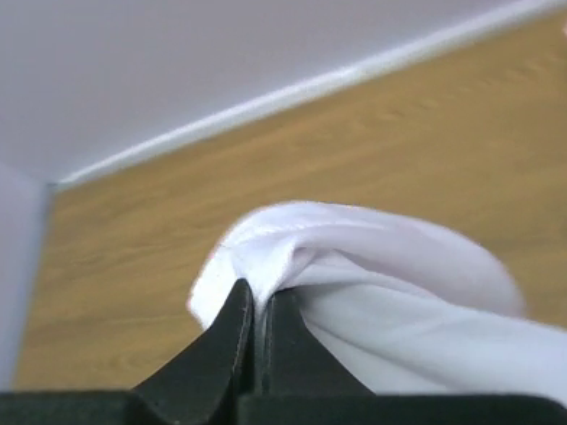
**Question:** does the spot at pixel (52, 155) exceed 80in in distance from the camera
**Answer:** no

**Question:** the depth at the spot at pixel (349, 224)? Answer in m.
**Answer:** About 0.154m from the camera.

